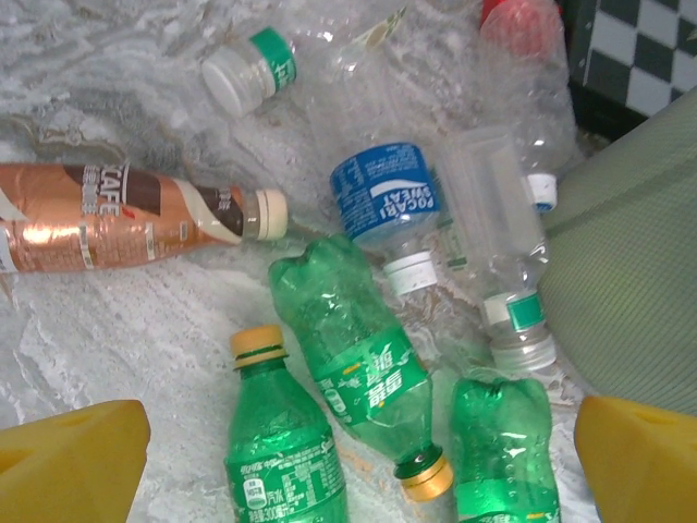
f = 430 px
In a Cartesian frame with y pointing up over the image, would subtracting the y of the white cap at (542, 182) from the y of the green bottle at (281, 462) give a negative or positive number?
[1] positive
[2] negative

[2]

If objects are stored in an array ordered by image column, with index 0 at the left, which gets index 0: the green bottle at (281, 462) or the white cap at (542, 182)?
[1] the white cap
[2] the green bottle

[2]

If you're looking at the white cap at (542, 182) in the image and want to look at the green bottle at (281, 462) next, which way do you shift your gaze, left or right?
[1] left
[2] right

[1]

